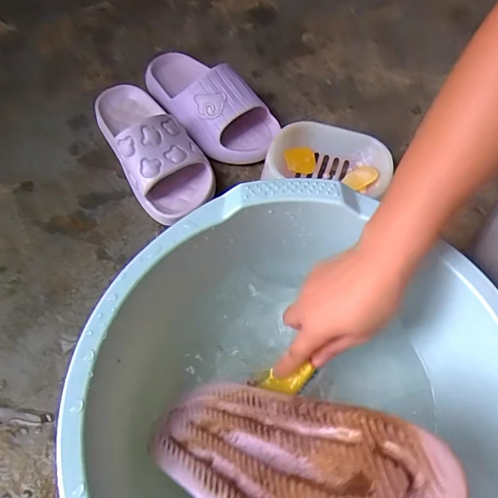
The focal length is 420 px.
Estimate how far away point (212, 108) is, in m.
0.578
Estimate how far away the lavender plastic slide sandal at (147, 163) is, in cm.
57.0
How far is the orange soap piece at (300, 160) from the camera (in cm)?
56.4
